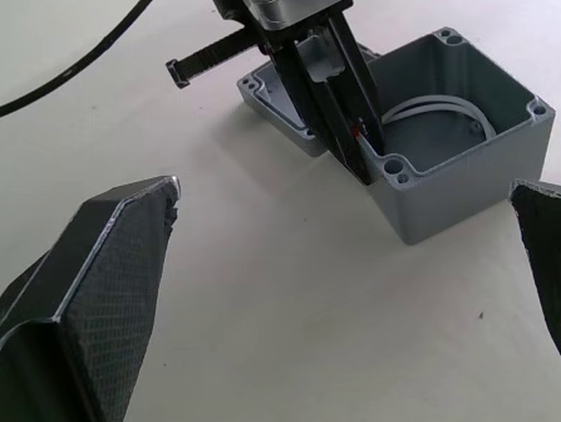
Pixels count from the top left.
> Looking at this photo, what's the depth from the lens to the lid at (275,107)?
0.273 m
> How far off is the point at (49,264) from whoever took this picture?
0.069 m
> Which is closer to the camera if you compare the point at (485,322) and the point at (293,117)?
the point at (485,322)
